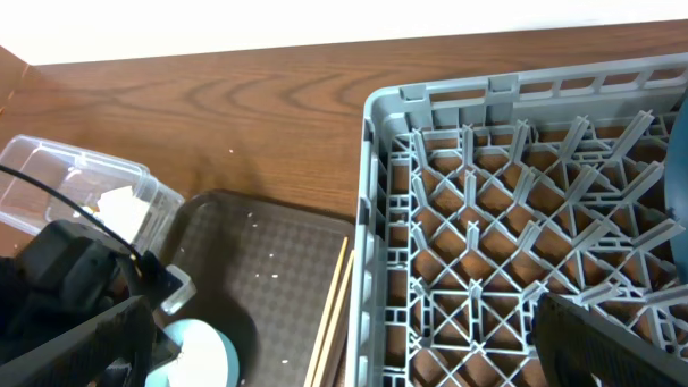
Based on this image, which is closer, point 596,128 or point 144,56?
point 596,128

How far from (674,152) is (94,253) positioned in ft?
1.631

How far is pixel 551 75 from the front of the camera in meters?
0.372

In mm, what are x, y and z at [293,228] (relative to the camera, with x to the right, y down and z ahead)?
(-68, 47, 497)

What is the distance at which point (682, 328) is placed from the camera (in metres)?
0.329

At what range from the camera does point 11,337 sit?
0.278 meters

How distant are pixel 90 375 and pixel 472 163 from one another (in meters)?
0.431

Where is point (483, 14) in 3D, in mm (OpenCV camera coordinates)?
(192, -248, 504)

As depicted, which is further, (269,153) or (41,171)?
(41,171)

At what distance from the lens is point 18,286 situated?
11.48 inches

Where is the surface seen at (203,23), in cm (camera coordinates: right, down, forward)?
(-24.1, -29.3, 62.9)

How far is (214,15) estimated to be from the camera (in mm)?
607

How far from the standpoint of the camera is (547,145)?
425 mm

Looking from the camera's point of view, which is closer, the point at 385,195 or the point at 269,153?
the point at 385,195

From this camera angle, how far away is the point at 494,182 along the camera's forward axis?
0.430 meters

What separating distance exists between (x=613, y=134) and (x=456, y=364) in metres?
0.312

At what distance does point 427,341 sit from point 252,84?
1.589 ft

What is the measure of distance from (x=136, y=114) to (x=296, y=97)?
329 mm

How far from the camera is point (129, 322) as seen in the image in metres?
0.082

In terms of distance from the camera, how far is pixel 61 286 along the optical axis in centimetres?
30.5

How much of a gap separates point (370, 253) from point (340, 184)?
0.151 m

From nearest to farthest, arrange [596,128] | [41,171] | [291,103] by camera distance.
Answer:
[596,128] < [291,103] < [41,171]

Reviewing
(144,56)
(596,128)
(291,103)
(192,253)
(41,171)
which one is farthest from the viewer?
(144,56)
